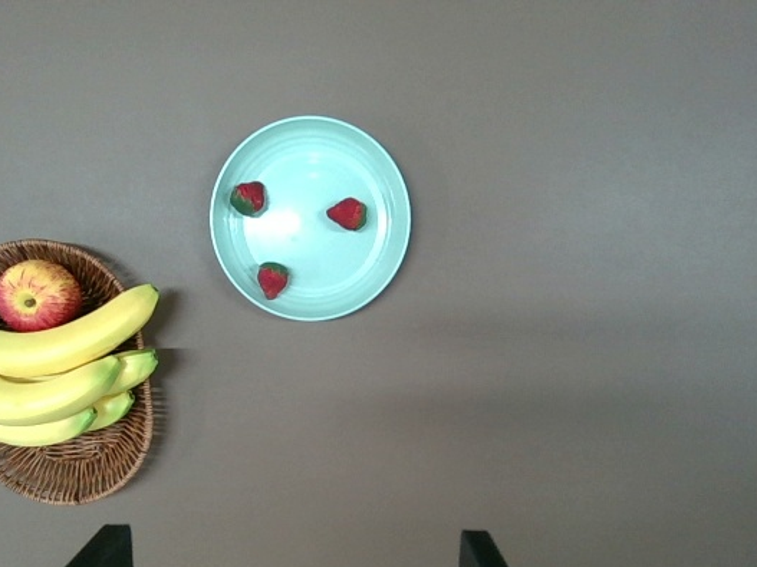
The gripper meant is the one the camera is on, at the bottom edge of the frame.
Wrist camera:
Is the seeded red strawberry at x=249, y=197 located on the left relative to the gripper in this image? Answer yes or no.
yes

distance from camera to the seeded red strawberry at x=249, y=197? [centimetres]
53.8

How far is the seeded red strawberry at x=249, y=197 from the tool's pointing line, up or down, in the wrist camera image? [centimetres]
up 17.7

